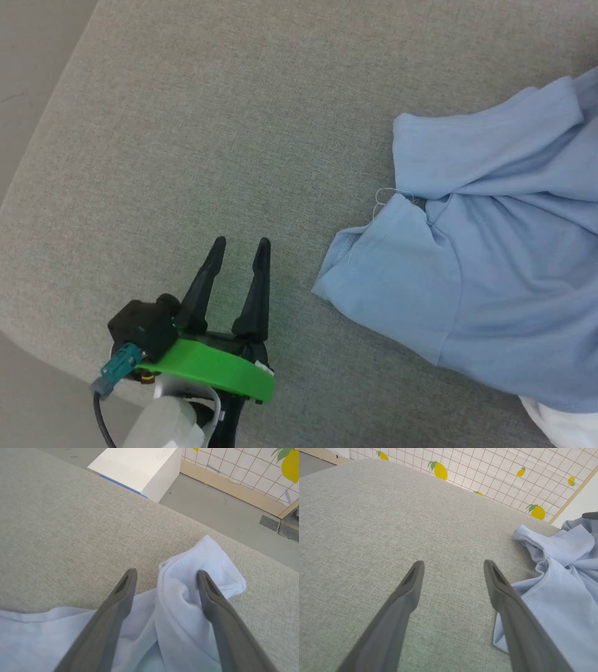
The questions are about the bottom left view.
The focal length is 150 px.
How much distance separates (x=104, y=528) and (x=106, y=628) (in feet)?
0.425

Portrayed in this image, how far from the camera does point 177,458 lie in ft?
1.915

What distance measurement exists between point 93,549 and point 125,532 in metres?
0.038

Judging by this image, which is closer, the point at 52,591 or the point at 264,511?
the point at 52,591

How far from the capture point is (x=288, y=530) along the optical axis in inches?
21.77

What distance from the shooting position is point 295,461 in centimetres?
39.0

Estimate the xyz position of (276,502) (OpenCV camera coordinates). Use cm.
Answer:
(47.2, -21.6, 52.3)

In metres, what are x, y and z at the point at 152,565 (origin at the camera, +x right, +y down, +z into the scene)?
(0.003, 0.005, 0.155)

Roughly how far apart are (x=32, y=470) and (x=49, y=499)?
7.3 centimetres

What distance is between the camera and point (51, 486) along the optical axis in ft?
0.673

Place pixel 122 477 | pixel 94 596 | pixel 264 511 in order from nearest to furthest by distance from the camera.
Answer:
pixel 94 596
pixel 122 477
pixel 264 511

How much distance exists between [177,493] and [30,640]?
0.672 m

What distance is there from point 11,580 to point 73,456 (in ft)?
2.635

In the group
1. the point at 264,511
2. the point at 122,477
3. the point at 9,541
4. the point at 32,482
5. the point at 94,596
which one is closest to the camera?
the point at 94,596

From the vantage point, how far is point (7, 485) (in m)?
0.205

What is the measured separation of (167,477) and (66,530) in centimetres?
53.2

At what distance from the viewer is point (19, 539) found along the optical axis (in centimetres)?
16.9

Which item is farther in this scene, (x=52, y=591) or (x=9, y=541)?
(x=9, y=541)

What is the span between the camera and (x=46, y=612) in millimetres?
138

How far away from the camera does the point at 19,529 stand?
0.174 meters

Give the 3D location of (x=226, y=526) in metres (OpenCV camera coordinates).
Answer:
(0.303, -0.132, 0.580)

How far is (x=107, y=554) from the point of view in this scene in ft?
0.524

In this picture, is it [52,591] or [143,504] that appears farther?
[143,504]
